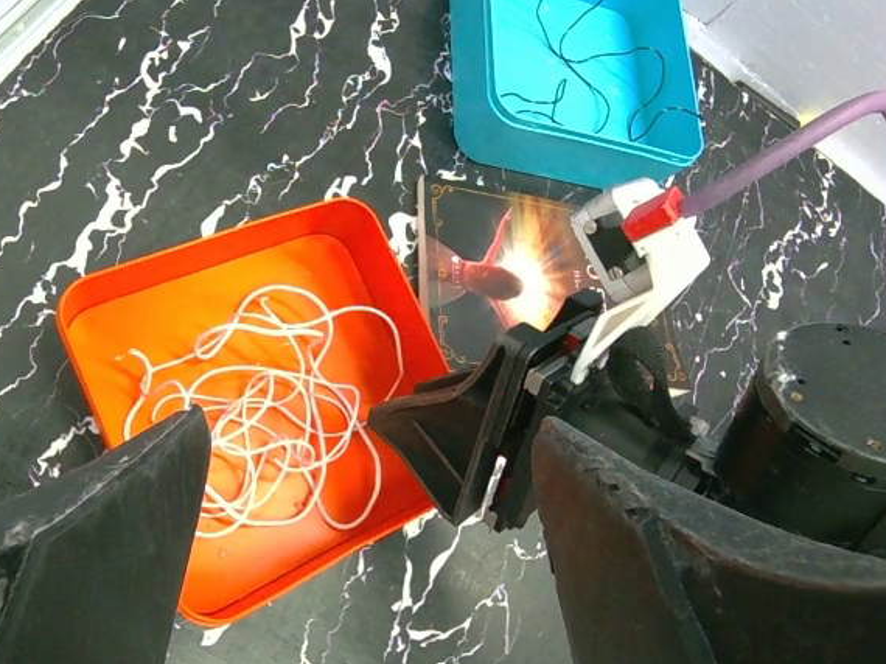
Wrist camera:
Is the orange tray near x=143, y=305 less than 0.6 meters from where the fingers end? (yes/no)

Yes.

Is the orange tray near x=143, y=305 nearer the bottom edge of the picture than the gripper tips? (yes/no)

No.

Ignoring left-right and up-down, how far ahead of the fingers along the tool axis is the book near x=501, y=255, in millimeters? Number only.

270

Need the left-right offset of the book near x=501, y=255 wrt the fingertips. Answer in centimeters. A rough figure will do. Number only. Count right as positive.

9

